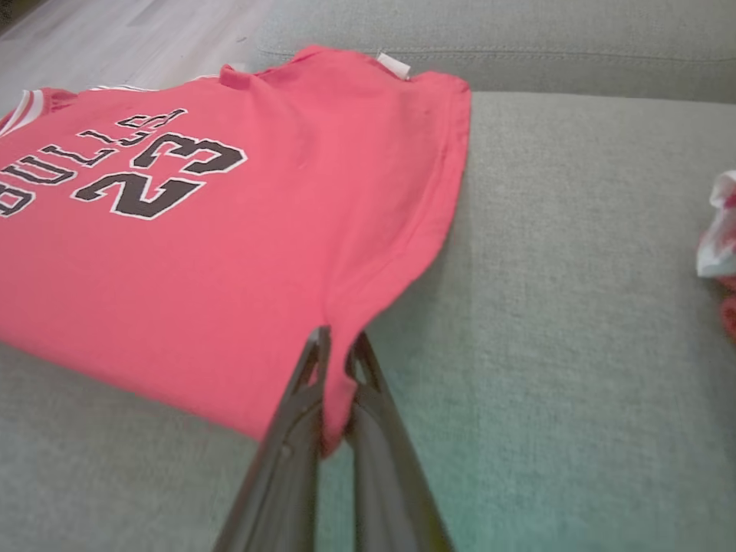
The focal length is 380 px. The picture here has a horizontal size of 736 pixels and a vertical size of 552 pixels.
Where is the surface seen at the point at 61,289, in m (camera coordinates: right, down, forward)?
(-0.143, 0.006, 0.162)

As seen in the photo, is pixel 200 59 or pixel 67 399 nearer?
pixel 67 399

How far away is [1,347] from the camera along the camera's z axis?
0.175 metres

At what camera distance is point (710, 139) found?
24.1 cm

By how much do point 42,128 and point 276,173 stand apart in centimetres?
21.6

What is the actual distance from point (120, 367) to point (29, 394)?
0.070 metres

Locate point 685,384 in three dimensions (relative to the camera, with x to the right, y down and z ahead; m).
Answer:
(0.120, 0.041, 0.147)

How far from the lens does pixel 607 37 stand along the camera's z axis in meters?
0.372

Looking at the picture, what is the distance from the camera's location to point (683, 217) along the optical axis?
0.646 ft

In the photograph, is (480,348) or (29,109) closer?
(480,348)

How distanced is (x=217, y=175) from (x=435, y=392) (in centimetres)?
17.2

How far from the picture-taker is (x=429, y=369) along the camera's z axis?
0.506ft

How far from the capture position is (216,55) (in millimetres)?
1167

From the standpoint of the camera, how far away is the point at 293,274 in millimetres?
167

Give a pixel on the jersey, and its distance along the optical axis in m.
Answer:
(163, 231), 0.189 m

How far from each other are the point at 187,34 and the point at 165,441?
1540mm

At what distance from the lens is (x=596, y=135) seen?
245 mm

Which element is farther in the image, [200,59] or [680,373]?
[200,59]
